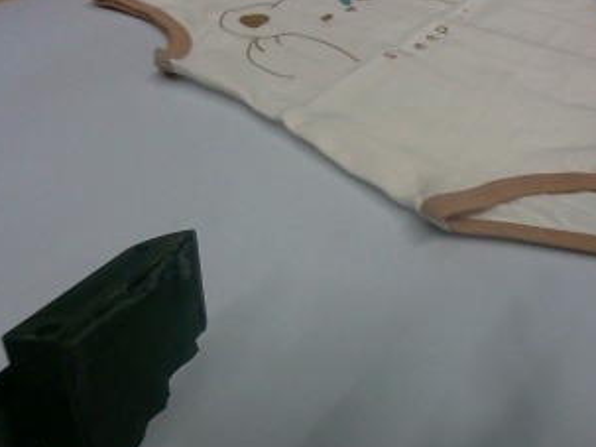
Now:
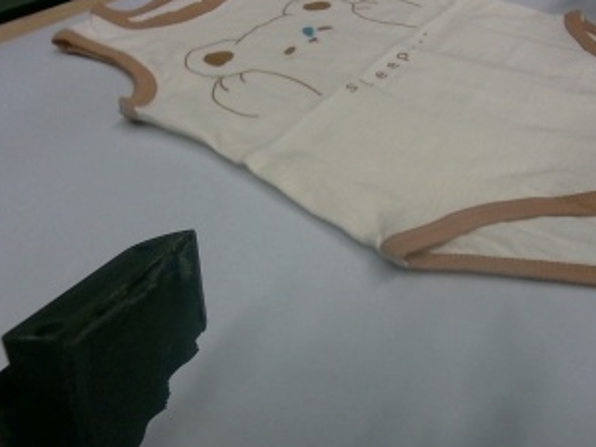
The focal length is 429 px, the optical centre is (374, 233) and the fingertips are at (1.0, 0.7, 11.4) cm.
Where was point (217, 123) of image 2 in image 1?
[253, 81]
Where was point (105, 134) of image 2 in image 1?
[137, 86]
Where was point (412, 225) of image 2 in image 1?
[452, 190]
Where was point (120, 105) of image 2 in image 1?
[155, 57]
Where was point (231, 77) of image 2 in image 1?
[266, 39]
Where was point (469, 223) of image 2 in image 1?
[510, 192]
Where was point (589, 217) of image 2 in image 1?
out of view
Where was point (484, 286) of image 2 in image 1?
[526, 255]
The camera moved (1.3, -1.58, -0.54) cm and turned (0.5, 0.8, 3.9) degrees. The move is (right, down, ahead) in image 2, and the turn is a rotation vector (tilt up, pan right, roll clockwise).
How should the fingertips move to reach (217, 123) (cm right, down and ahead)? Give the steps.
Same point in image 1: (253, 81)
Lens distortion: small
Corrected for the turn = (253, 81) rotated by (-0.5, -0.8, -3.9) degrees = (237, 93)
Parallax in y = 93 - 123 = -30 px
Pixels from centre = 93 - 233 = -140 px
Depth = (focal length * move down - pixels from centre * move ahead) / parallax = (429 * (-1.58) - (-140) * (-0.54)) / (-30) = (-677.82 - 75.6) / (-30) = -753.42 / (-30) = 25.1 cm
Right of the camera = (x - centre x) * depth / focal length = (217 - 374) * 25.1 / 429 = -9.2 cm
Down from the camera = (y - centre y) * depth / focal length = (123 - 233) * 25.1 / 429 = -6.4 cm
Offset = (right, down, depth) - fingertips = (-9.2, -6.4, 25.1) - (1.0, 0.7, 11.4) = (-10.2, -7.1, 13.7) cm
If I closed now, would that point be between the fingertips? no
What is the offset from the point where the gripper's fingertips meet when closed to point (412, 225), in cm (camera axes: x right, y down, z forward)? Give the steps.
Same point in image 1: (452, 190)
Lens distortion: small
Corrected for the turn = (452, 190) rotated by (-0.5, -0.8, -3.9) degrees = (443, 189)
Parallax in y = 189 - 225 = -36 px
Pixels from centre = 189 - 233 = -44 px
Depth = (focal length * move down - pixels from centre * move ahead) / parallax = (429 * (-1.58) - (-44) * (-0.54)) / (-36) = (-677.82 - 23.76) / (-36) = -701.58 / (-36) = 19.5 cm
Right of the camera = (x - centre x) * depth / focal length = (412 - 374) * 19.5 / 429 = 1.7 cm
Down from the camera = (y - centre y) * depth / focal length = (225 - 233) * 19.5 / 429 = -0.4 cm
Offset = (right, down, depth) - fingertips = (1.7, -0.4, 19.5) - (1.0, 0.7, 11.4) = (0.7, -1.1, 8.1) cm
If I closed now, would that point be between the fingertips? no
